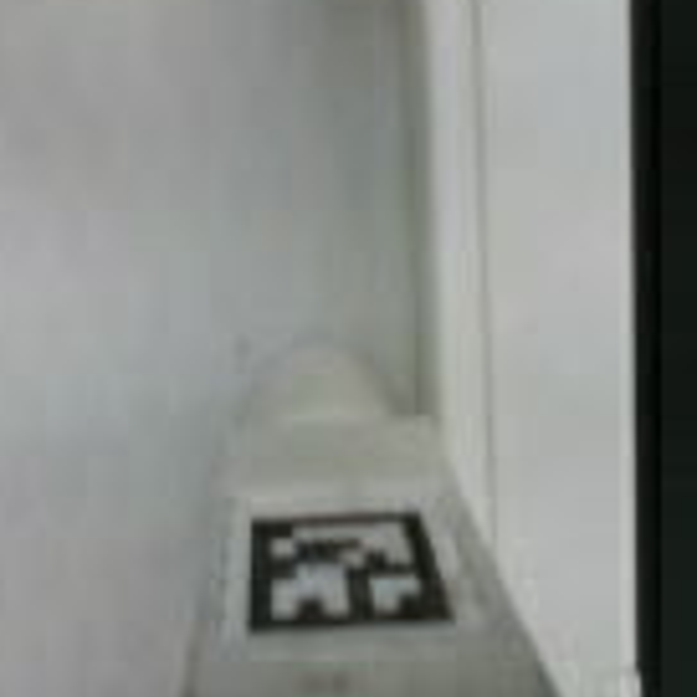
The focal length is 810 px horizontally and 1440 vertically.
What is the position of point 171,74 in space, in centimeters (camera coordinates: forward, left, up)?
(13.6, 3.0, 2.6)

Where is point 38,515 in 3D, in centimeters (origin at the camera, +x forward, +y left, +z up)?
(14.4, 5.6, -1.7)

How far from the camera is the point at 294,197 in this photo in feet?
0.459

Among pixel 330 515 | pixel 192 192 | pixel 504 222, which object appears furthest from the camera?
pixel 192 192

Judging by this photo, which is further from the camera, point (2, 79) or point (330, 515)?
point (2, 79)

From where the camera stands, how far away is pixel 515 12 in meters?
0.113

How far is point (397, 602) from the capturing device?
77 mm

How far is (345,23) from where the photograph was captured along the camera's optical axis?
0.137m

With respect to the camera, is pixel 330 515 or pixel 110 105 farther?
pixel 110 105

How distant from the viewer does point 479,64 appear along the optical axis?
114mm

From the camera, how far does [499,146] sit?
11.5 cm

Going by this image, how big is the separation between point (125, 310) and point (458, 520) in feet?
0.240

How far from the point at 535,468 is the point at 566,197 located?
0.023 metres

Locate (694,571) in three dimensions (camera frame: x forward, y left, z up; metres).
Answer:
(0.154, -0.064, -0.023)

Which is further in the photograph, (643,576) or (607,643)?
(643,576)

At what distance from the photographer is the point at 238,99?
13.7 cm

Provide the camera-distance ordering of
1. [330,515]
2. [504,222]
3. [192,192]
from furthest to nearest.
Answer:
[192,192]
[504,222]
[330,515]

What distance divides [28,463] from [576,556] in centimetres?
9.4

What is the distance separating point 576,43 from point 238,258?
2.32 inches

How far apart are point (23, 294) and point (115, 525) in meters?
0.028

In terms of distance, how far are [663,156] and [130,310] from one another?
3.71 inches

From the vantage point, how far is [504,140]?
0.378 feet

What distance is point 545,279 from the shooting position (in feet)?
0.387
